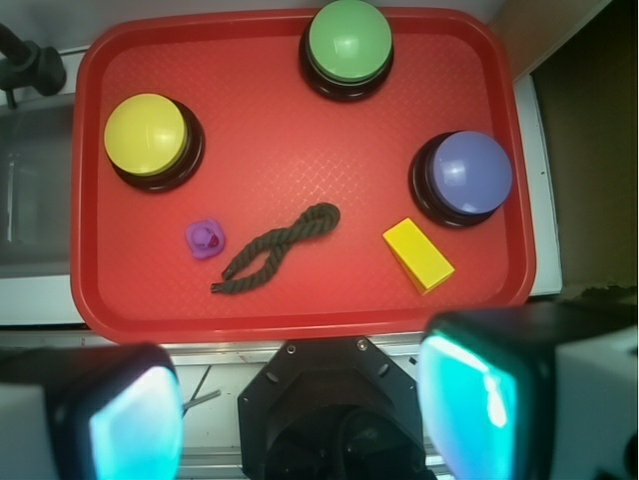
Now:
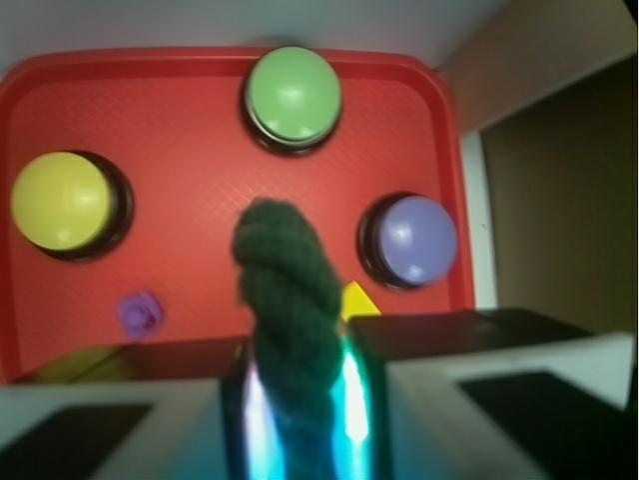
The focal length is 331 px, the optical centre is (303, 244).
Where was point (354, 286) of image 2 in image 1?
[408, 223]
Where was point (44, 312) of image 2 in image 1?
[121, 236]
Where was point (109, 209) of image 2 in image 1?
[184, 142]
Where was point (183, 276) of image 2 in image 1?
[244, 208]
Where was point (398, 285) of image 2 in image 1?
[452, 221]
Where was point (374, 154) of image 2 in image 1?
[427, 100]
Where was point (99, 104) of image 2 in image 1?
[179, 61]
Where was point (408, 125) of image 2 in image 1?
[460, 74]
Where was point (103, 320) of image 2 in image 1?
[172, 244]
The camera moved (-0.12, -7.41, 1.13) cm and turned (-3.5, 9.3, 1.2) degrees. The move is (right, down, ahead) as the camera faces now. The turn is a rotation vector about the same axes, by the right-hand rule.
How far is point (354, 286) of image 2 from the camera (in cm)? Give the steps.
Match in image 1: (408, 223)
Lens distortion: small
With the camera's turn undone = (408, 223) rotated by (3.5, -9.3, -1.2) degrees = (351, 202)
Shift in y = 202 - 286 = -84 px
Pixels from centre = 202 - 244 = -42 px
Depth = (focal length * move down - pixels from centre * move ahead) / shift = (331 * (-7.41) - (-42) * 1.13) / (-84) = (-2452.71 - (-47.46)) / (-84) = -2405.25 / (-84) = 28.6 cm
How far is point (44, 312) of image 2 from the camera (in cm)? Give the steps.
Match in image 1: (121, 236)
Lens distortion: too large to triangulate
Depth ≈ 24.7 cm
